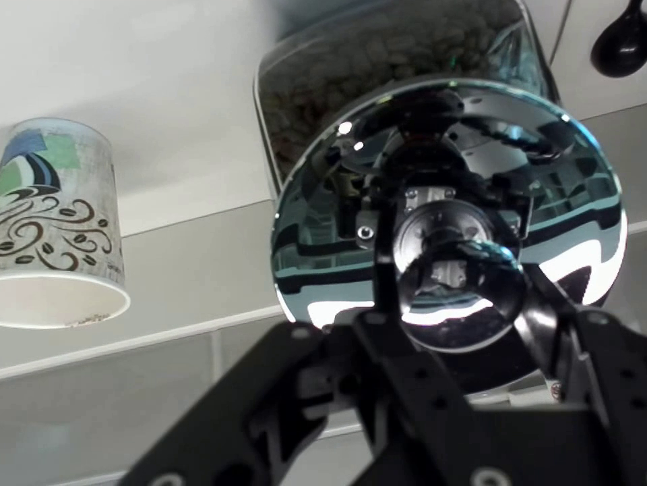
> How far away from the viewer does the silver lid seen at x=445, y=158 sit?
Approx. 174 millimetres
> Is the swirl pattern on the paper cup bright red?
No, the swirls on the cup are dark brown.
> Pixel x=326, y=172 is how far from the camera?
Approx. 180 millimetres
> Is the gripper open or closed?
Partly open, around a shiny knob
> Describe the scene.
A black gripper reaches toward a shiny, mirror-like dome with a round knob, with a clear-looking container of small tan pieces behind it. A patterned paper cup is on the left, and part of a rounded black object shows in the top right corner. The surroundings are white and grey.
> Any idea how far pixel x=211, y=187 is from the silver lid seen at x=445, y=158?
Approx. 286 millimetres
